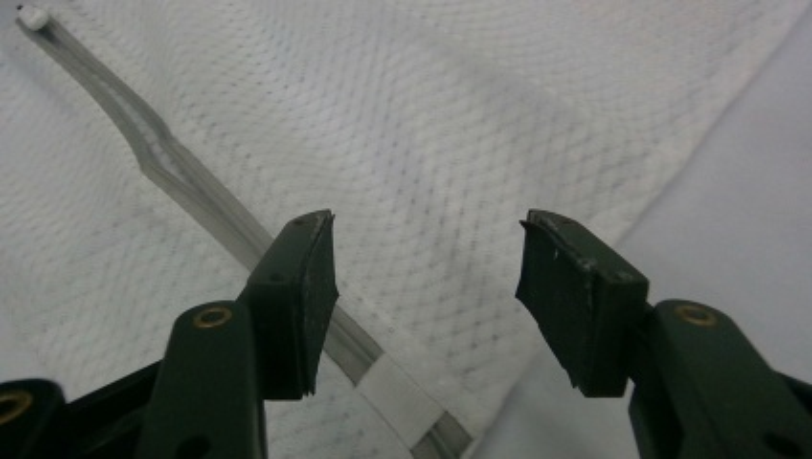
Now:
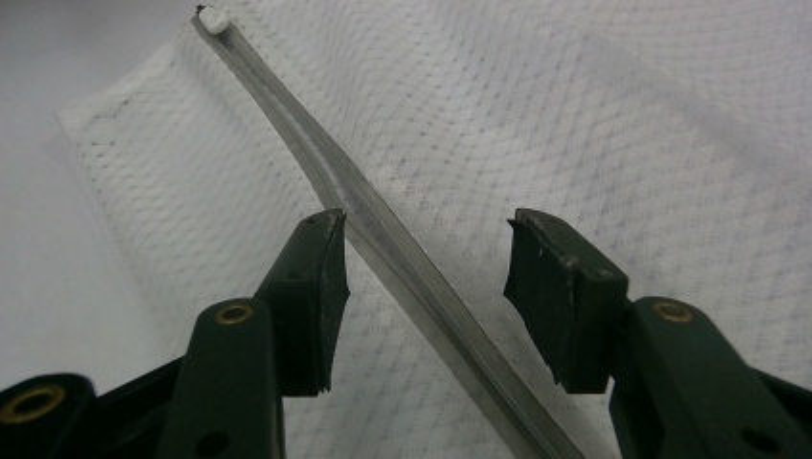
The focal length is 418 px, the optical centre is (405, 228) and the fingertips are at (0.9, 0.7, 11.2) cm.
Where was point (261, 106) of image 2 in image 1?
[89, 91]
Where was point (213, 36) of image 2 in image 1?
[35, 33]
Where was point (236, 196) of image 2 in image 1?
[71, 174]
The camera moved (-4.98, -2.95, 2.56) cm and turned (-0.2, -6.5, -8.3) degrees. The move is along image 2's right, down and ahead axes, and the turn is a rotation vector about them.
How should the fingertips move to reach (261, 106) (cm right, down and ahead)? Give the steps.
Same point in image 1: (89, 91)
Lens distortion: small
Corrected for the turn = (89, 91) rotated by (0.2, 6.5, 8.3) degrees = (178, 61)
Shift in x = 178 - 261 = -83 px
Pixels from centre = 178 - 405 = -227 px
Depth = (focal length · move right - pixels from centre · move ahead) / shift = (418 · (-4.98) - (-227) · 2.56) / (-83) = (-2081.64 - (-581.12)) / (-83) = -1500.52 / (-83) = 18.1 cm
Right of the camera = (x - centre x) · depth / focal length = (261 - 405) · 18.1 / 418 = -6.2 cm
Down from the camera = (y - centre y) · depth / focal length = (106 - 228) · 18.1 / 418 = -5.3 cm
From the fingertips = (right, down, depth) - fingertips = (-6.2, -5.3, 18.1) - (0.9, 0.7, 11.2) = (-7.1, -6.0, 6.9) cm
Is that point where the fingertips would close? no
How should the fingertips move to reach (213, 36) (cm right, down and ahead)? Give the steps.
Same point in image 1: (35, 33)
Lens distortion: small
Corrected for the turn = (35, 33) rotated by (0.2, 6.5, 8.3) degrees = (140, 3)
Shift in x = 140 - 213 = -73 px
Pixels from centre = 140 - 405 = -265 px
Depth = (focal length · move right - pixels from centre · move ahead) / shift = (418 · (-4.98) - (-265) · 2.56) / (-73) = (-2081.64 - (-678.4)) / (-73) = -1403.24 / (-73) = 19.2 cm
Right of the camera = (x - centre x) · depth / focal length = (213 - 405) · 19.2 / 418 = -8.8 cm
Down from the camera = (y - centre y) · depth / focal length = (36 - 228) · 19.2 / 418 = -8.8 cm
From the fingertips = (right, down, depth) - fingertips = (-8.8, -8.8, 19.2) - (0.9, 0.7, 11.2) = (-9.7, -9.5, 8.0) cm
Is that point where the fingertips would close? no
